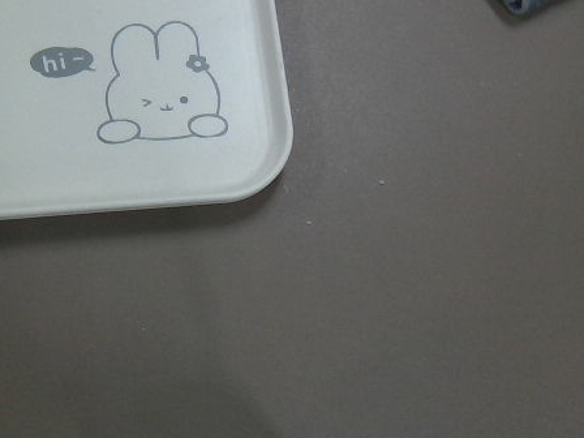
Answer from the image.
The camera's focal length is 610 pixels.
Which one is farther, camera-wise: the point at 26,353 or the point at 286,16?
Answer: the point at 286,16
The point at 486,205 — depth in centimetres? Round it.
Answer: 30 cm
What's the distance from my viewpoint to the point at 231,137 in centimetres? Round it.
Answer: 29 cm
